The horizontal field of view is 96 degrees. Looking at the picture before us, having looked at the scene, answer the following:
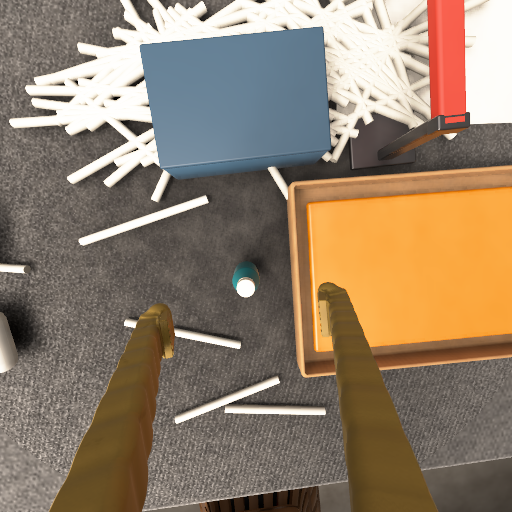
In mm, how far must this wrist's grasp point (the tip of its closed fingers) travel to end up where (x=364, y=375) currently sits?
143

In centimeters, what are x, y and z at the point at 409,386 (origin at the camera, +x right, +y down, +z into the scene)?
(34.8, 29.6, 51.7)

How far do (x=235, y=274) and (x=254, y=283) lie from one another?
0.044 m

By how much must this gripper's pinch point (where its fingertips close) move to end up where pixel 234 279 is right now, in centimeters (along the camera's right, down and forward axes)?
(-2.7, -1.6, 15.7)

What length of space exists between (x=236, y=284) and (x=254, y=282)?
3.0 cm

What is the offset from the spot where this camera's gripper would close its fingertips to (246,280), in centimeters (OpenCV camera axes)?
(-0.5, -1.9, 11.4)

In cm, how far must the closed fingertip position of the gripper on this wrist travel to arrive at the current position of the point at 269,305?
26.4

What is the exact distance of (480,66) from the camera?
441 mm

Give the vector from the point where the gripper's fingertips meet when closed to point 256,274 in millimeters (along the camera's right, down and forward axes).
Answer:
(11, -24, 161)

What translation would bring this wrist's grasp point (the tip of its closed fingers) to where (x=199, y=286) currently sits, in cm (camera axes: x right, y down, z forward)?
(-10.8, 0.8, 24.6)

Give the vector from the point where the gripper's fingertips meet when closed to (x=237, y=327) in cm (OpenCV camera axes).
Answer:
(-3.0, 9.7, 25.9)

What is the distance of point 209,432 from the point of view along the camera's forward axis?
1.678 ft

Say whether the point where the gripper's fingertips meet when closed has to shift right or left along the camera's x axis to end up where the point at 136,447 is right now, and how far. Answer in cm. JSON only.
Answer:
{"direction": "left", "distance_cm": 3.2}

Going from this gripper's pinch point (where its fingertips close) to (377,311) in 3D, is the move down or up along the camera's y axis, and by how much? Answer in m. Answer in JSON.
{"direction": "down", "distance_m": 0.058}

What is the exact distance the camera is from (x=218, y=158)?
1.196ft

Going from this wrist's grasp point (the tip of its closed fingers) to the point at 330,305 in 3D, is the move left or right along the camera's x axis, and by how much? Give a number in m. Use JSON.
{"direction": "right", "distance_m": 0.069}

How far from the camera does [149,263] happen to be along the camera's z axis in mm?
464

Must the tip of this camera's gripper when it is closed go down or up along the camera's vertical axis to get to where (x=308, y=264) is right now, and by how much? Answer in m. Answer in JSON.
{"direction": "up", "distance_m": 0.038}

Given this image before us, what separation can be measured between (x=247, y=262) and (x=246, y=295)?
0.379 ft

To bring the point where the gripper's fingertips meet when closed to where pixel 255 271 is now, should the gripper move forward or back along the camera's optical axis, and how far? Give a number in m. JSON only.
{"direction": "forward", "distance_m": 0.165}
